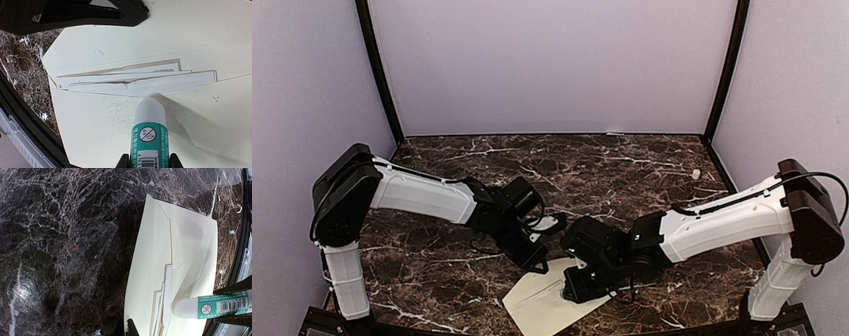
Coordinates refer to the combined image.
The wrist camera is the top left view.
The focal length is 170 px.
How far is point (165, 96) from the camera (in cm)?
11.7
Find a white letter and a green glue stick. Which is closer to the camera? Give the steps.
White letter: at (142, 79), depth ≈ 12.2 cm
Green glue stick: at (149, 149), depth ≈ 8.4 cm
Comparison: 8.4 < 12.2
Closer to the camera: green glue stick
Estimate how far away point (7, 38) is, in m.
0.20
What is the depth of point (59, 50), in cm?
15.0
